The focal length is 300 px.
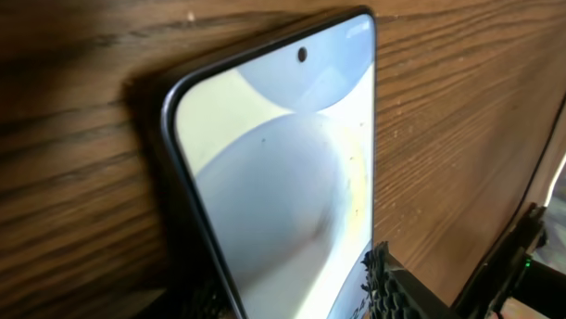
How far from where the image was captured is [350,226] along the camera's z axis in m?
0.122

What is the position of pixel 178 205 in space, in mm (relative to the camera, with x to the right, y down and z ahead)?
(-28, 12, 80)

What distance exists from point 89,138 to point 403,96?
119 millimetres

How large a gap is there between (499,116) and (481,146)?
0.029m

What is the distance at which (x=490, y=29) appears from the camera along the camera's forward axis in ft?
0.544

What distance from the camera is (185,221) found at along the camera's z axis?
0.083 meters

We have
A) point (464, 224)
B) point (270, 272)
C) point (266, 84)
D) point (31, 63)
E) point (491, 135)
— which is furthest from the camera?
point (464, 224)

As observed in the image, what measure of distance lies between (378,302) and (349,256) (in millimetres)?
51

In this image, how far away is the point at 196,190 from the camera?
7.0cm

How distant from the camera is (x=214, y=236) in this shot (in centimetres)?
7.8

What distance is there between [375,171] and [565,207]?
39.19 inches

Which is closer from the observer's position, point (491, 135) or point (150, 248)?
point (150, 248)

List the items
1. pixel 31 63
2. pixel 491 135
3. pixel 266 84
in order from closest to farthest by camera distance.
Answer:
pixel 31 63 < pixel 266 84 < pixel 491 135

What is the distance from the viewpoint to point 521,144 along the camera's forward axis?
0.307m

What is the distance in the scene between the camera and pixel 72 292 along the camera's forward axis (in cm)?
7.0

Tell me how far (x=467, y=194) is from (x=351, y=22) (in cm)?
21.7

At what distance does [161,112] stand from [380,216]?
128 millimetres

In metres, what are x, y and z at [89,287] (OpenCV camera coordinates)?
(-0.047, 0.031, 0.072)

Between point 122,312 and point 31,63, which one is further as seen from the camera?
point 122,312

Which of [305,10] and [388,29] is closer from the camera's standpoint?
[305,10]

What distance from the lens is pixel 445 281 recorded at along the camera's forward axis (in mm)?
298

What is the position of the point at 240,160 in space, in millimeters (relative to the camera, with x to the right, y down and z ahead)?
(-11, 0, 76)

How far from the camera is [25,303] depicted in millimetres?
65
